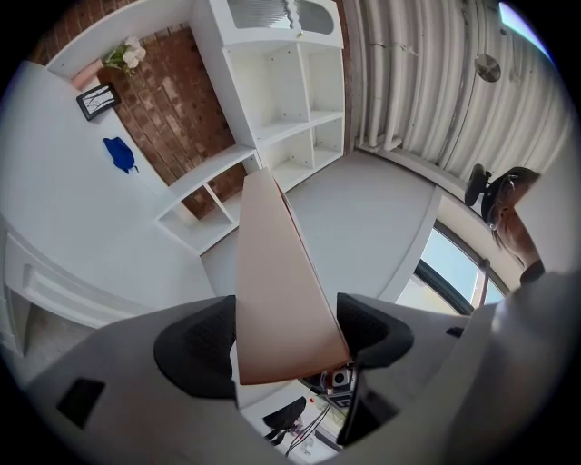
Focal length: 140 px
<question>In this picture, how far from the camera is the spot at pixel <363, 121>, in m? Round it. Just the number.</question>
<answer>1.05</answer>
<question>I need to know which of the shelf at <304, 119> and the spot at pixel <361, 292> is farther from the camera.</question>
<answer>spot at pixel <361, 292></answer>
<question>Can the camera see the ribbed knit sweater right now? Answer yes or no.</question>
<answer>No</answer>
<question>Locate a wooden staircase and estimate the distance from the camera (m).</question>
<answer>No wooden staircase in view</answer>
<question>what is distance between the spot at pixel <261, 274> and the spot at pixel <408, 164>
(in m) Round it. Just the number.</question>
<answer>1.79</answer>
